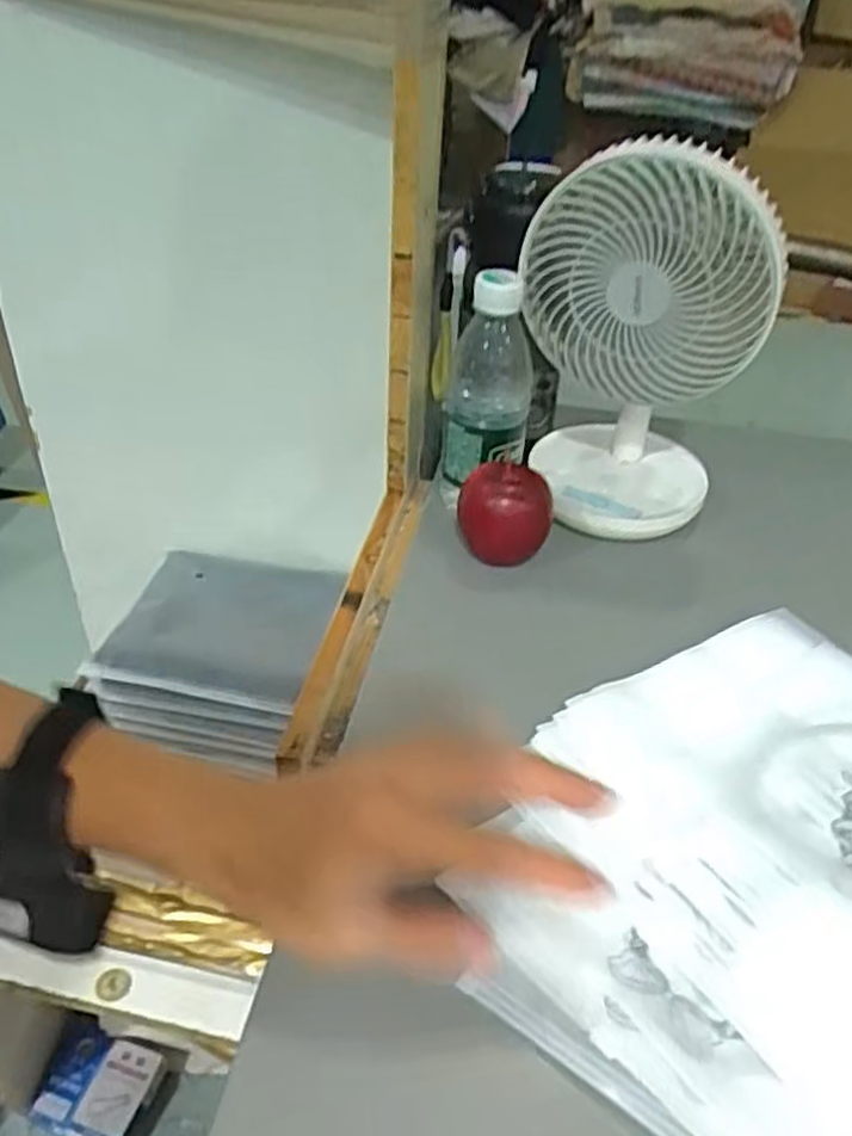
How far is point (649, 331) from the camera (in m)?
0.543
